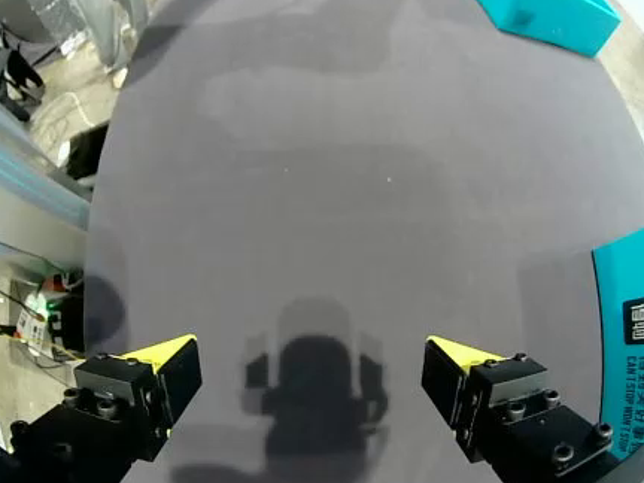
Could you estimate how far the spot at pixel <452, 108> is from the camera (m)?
0.354 metres
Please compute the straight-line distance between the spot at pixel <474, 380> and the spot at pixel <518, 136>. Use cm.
39.3 centimetres
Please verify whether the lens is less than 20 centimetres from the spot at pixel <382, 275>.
nope
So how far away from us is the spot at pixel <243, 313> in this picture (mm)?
292 millimetres
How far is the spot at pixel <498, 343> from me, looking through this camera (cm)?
28.3 centimetres
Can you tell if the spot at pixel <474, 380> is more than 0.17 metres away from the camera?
nope
